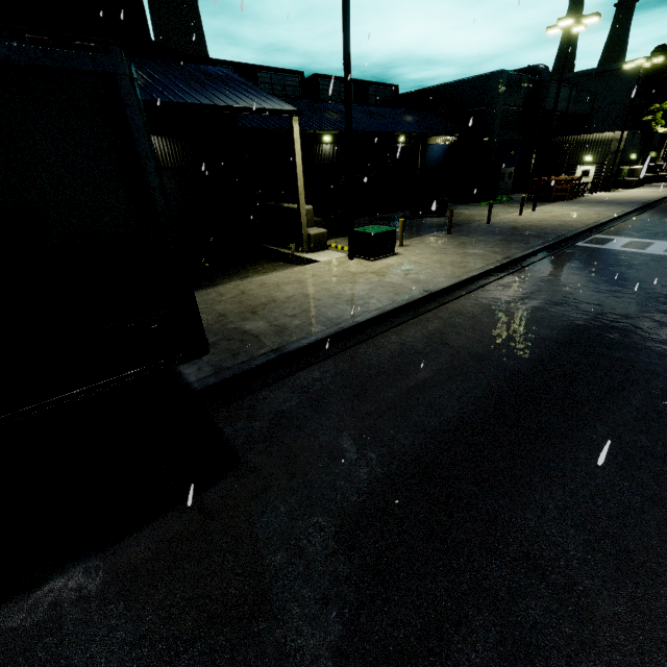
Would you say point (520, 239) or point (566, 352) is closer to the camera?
point (566, 352)

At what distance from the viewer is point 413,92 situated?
1367 inches

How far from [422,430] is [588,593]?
239 cm

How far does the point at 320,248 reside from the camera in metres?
15.9

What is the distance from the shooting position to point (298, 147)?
13914mm

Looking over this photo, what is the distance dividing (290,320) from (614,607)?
6.99m

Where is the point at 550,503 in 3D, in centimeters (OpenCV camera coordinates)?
(254, 199, 389)

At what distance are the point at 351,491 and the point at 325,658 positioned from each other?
1.60 meters

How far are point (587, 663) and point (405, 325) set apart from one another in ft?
20.8

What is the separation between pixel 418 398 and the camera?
18.8 feet

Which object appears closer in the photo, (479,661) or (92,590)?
(479,661)

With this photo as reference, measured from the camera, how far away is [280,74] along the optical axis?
88.5 feet

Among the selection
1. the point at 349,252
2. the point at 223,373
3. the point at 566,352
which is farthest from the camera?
the point at 349,252

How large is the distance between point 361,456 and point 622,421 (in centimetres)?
401

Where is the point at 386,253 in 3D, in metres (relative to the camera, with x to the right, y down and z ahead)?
(2.12, -3.21, 13.43)

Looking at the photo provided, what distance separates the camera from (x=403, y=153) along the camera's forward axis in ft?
70.2

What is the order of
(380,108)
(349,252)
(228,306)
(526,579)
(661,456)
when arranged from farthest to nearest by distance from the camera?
1. (380,108)
2. (349,252)
3. (228,306)
4. (661,456)
5. (526,579)

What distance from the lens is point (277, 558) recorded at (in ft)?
11.5

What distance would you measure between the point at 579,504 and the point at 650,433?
202 centimetres

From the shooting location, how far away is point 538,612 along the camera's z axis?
297cm

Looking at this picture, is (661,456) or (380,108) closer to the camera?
(661,456)

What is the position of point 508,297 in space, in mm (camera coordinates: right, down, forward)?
(5071, -1044, 9688)

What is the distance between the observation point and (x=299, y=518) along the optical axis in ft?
12.7
